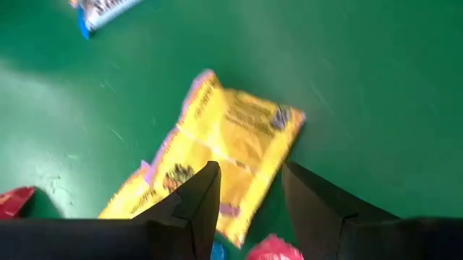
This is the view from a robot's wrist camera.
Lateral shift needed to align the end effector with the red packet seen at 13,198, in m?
Left: 0.187 metres
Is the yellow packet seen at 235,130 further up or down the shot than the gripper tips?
Up
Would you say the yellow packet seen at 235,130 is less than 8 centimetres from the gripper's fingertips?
Yes
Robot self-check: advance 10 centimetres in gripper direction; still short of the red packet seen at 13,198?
No
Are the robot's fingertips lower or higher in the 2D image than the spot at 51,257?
Higher
